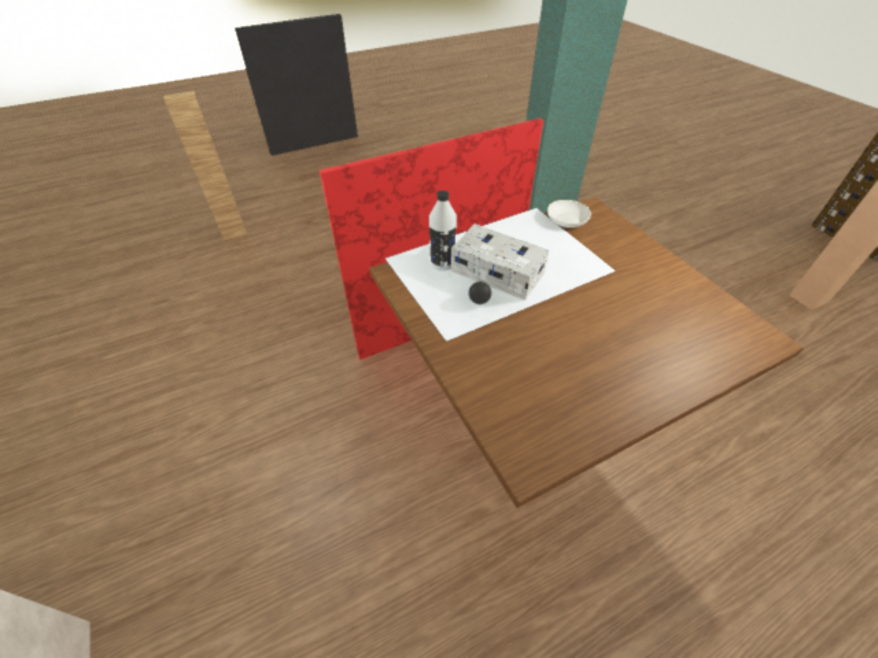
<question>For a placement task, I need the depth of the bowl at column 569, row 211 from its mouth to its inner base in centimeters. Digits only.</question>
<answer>3.0</answer>
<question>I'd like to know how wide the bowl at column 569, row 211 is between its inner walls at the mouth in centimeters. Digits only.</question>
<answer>12.4</answer>
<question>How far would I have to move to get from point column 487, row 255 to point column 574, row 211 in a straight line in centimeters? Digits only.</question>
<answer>43.0</answer>
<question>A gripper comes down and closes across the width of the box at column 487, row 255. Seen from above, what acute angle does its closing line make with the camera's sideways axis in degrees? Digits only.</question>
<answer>58</answer>
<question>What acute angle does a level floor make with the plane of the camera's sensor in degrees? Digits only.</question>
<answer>43</answer>
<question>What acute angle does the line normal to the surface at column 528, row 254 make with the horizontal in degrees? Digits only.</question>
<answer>90</answer>
